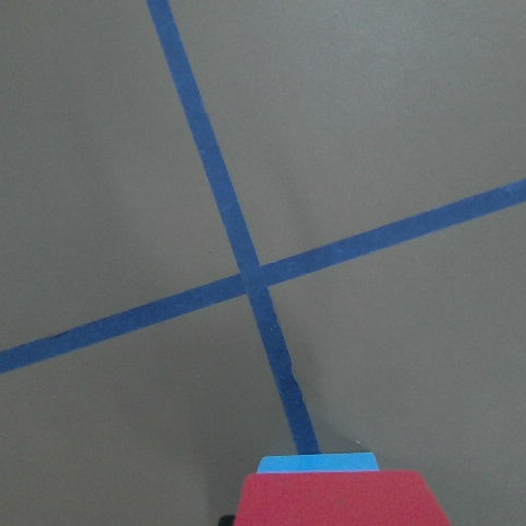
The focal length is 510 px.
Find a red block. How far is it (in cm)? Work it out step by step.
Location: (358, 498)
Edge pixels: (241, 498), (434, 498)
Span in the image = 434 - 241 = 193 px
Real span ~ 5.1 cm
Depth = focal length * real span / span in the image = 510 * 5.1 / 193 = 13.5 cm
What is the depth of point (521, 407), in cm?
22.6
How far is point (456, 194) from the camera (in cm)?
23.3
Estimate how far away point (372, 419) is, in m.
0.229
